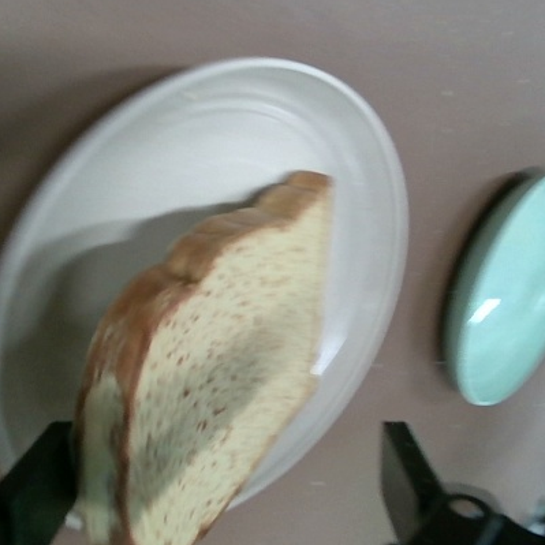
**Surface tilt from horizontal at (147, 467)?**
20 deg

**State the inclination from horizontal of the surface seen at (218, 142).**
5 deg

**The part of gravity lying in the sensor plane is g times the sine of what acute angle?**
48 deg

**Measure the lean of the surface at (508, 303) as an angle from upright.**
88 deg

